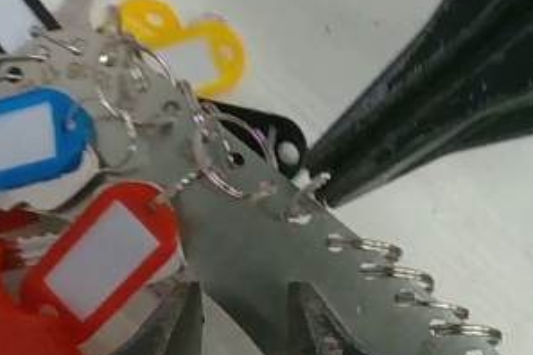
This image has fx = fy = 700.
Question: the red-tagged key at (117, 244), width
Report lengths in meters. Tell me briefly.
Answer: Just about 0.021 m.

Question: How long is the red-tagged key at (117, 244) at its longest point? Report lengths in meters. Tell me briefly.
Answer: My estimate is 0.035 m.

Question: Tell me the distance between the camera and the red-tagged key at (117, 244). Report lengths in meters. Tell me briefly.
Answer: It's roughly 0.157 m from the lens.

